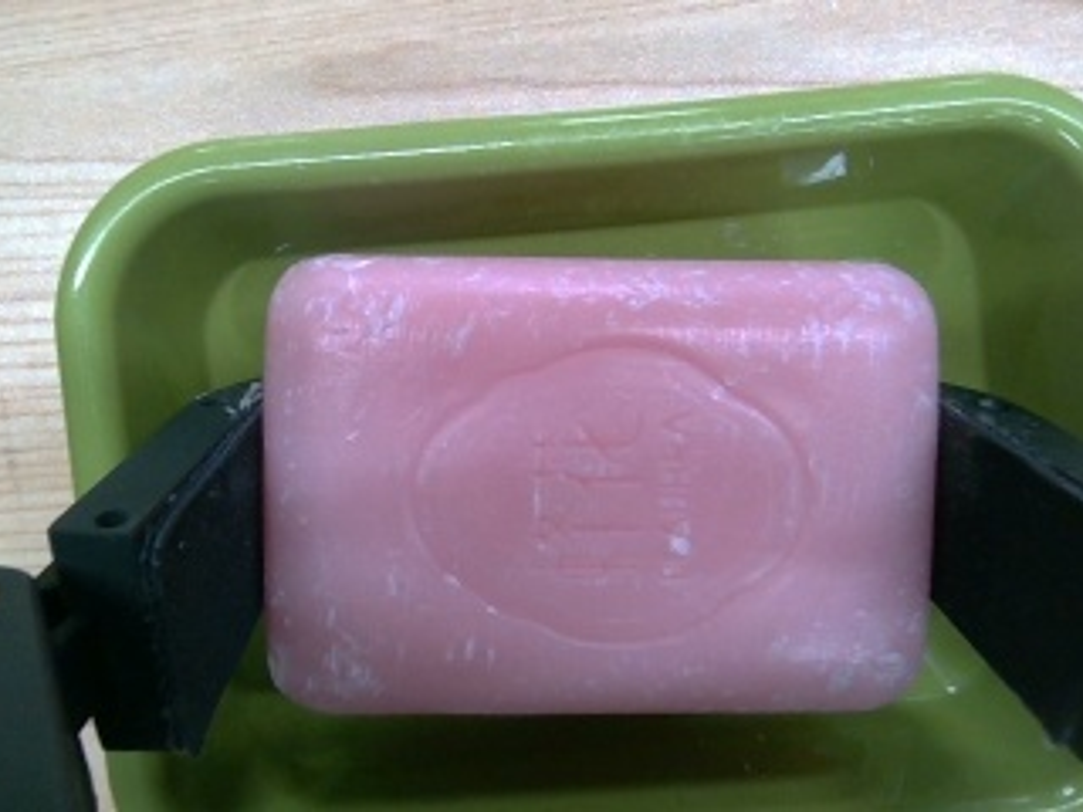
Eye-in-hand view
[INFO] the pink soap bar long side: 69 mm
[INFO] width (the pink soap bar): 46 mm
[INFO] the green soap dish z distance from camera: 91 mm
